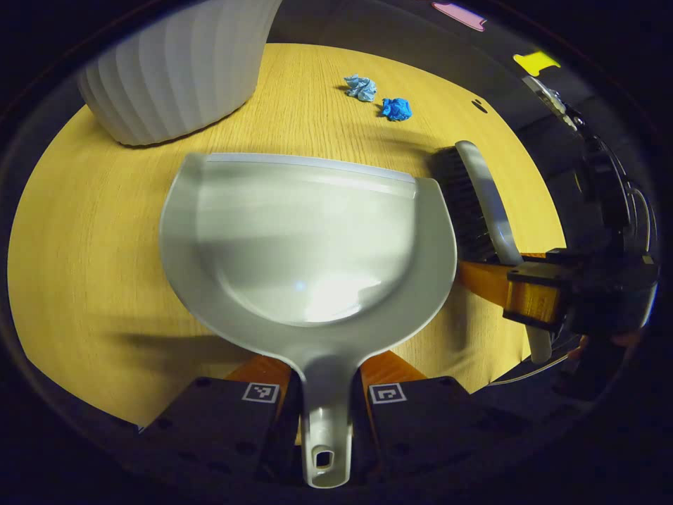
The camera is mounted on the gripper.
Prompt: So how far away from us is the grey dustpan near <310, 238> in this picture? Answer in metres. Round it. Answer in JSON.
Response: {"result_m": 0.16}

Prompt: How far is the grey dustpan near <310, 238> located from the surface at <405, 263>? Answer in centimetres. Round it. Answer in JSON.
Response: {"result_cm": 8}

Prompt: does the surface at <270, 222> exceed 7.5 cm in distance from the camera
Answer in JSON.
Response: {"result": true}

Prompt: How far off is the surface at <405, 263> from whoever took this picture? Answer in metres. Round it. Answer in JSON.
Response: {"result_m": 0.17}

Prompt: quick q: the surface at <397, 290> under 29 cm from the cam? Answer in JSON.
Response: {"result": true}

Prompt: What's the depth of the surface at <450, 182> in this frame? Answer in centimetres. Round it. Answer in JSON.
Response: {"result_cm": 22}

